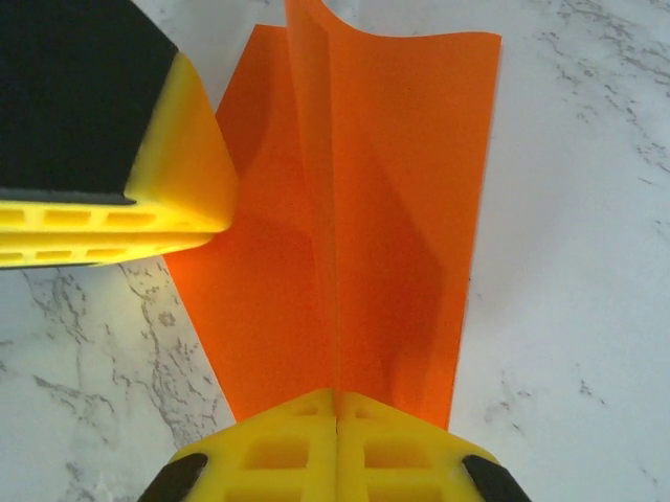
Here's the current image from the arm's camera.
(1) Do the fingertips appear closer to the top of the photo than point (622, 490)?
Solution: Yes.
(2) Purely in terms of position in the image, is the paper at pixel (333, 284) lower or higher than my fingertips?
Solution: Higher.
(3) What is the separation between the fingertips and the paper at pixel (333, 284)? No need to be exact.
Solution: ~4 cm.
